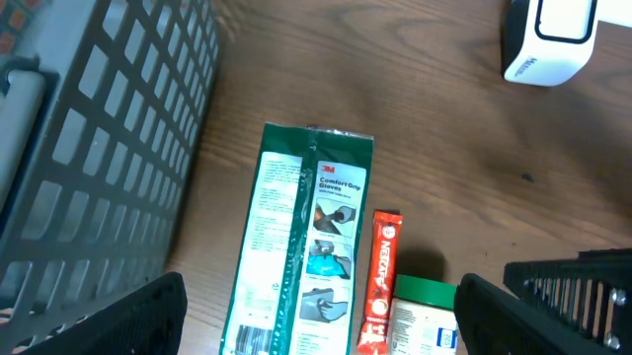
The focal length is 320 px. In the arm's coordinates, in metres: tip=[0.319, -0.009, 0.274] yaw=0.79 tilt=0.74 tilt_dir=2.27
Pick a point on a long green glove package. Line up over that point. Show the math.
Long green glove package: at (290, 307)
Going straight down, the gripper lands at: (297, 274)
Offset right in the picture ≈ -0.007 m
Offset up in the picture ≈ -0.035 m
Picture right, in the arm's axes = (cos(yaw), sin(yaw)) = (cos(0.79), sin(0.79)) = (0.704, 0.710)
Picture up, in the arm's axes = (-sin(yaw), cos(yaw)) = (-0.710, 0.704)
Move = offset right * picture right + offset up * picture up = -0.007 * (0.704, 0.710) + (-0.035) * (-0.710, 0.704) = (0.020, -0.030) m
Target = tip + move = (0.319, -0.009) + (0.020, -0.030) = (0.339, -0.039) m
Length of the move = sqrt(0.020^2 + (-0.030)^2) = 0.036 m
Lined up already (within 0.02 m)? 0.036 >= 0.02, so no
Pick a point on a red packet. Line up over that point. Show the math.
Red packet: at (387, 221)
Going straight down, the gripper lands at: (297, 274)
Offset right in the picture ≈ 0.105 m
Offset up in the picture ≈ 0.060 m
Picture right, in the arm's axes = (cos(yaw), sin(yaw)) = (cos(0.79), sin(0.79)) = (0.704, 0.710)
Picture up, in the arm's axes = (-sin(yaw), cos(yaw)) = (-0.710, 0.704)
Move = offset right * picture right + offset up * picture up = 0.105 * (0.704, 0.710) + 0.060 * (-0.710, 0.704) = (0.031, 0.117) m
Target = tip + move = (0.319, -0.009) + (0.031, 0.117) = (0.350, 0.108) m
Length of the move = sqrt(0.031^2 + 0.117^2) = 0.121 m
Lined up already (within 0.02 m)? 0.121 >= 0.02, so no
